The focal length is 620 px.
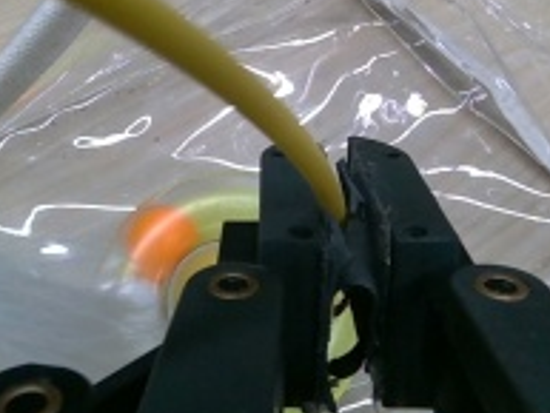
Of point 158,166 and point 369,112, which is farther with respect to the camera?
point 369,112

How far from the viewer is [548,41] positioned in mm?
326

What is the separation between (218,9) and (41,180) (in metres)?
0.125

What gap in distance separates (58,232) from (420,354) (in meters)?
0.205

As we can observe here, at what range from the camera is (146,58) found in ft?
0.982

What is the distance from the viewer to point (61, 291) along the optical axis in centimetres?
24.7

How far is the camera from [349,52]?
1.013 feet

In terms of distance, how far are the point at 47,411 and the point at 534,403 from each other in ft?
0.149

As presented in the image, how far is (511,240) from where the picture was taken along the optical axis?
0.895 ft

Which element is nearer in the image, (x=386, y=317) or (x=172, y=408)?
(x=172, y=408)

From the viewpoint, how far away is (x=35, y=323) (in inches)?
9.43

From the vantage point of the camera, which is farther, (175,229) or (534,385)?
(175,229)

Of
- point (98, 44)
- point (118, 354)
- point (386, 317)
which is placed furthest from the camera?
point (98, 44)

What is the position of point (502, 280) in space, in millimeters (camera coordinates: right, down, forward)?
(28, 9, 76)

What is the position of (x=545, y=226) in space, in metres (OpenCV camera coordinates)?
(0.121, 0.009, 0.277)

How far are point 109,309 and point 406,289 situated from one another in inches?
7.31

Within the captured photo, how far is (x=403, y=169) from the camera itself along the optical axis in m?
0.100

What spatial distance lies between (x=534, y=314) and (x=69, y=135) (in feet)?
0.799

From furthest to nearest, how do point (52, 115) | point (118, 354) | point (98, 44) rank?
point (98, 44), point (52, 115), point (118, 354)

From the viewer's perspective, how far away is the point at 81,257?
0.254m

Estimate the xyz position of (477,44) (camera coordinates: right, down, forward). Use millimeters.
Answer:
(105, -84, 315)

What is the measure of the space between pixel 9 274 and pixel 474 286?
8.50 inches

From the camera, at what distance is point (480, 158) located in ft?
0.947
